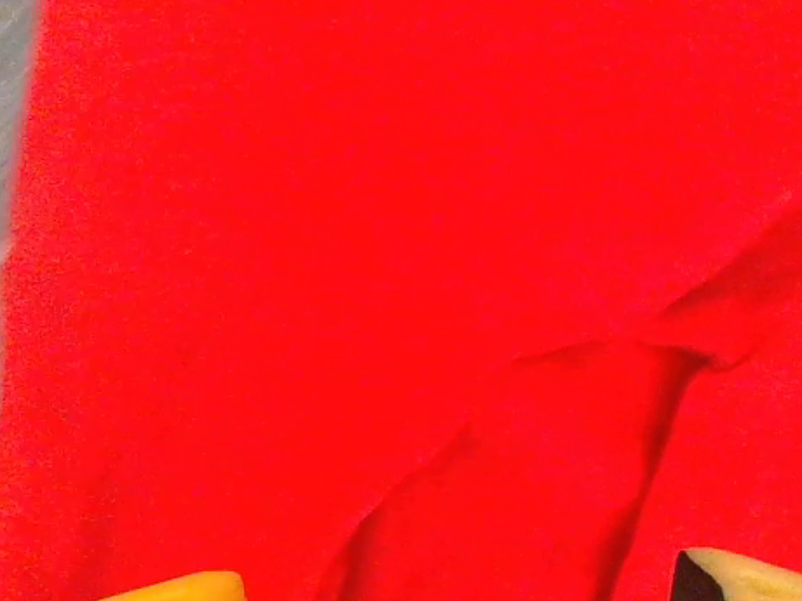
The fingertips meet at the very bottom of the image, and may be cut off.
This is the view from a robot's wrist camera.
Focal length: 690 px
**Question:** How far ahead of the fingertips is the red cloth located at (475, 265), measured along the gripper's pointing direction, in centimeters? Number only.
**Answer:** 9.4

